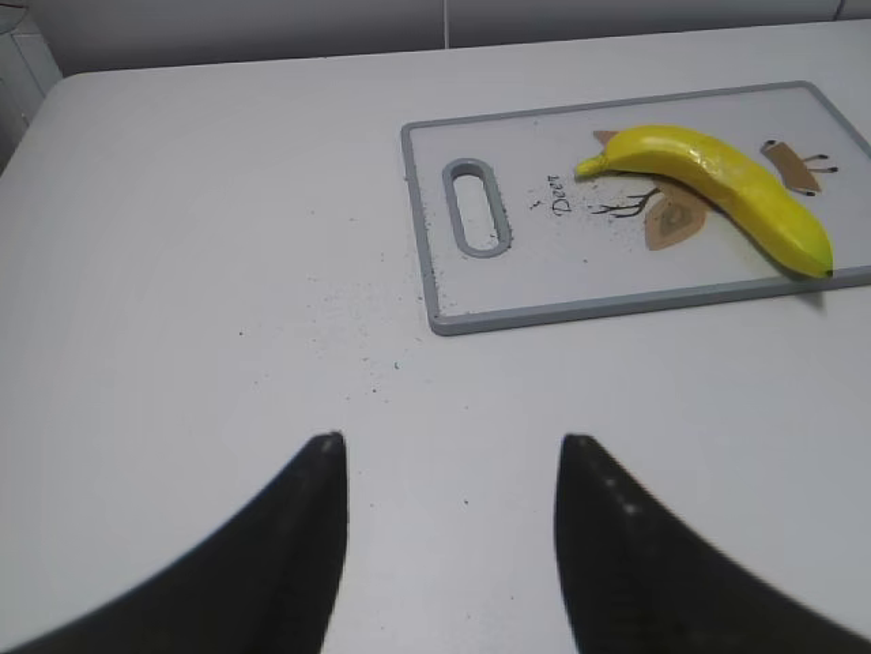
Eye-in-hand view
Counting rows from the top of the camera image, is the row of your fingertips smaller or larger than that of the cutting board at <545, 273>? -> larger
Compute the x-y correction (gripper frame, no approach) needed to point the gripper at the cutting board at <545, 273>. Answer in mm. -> 68 millimetres to the right, 66 millimetres down
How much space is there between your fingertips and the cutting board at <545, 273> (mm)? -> around 348 millimetres
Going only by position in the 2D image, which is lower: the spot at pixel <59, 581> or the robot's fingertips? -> the spot at pixel <59, 581>
